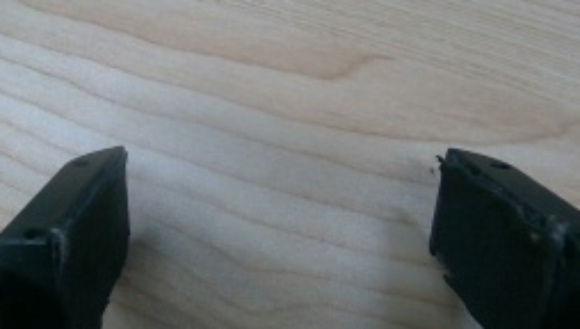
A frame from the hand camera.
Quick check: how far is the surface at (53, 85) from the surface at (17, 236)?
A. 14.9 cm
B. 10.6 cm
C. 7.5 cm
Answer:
C. 7.5 cm
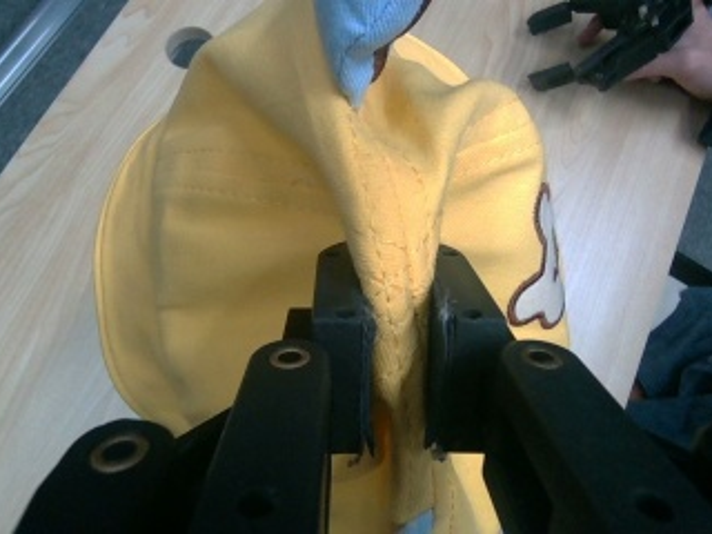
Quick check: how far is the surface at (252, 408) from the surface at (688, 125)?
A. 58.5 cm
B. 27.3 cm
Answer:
A. 58.5 cm
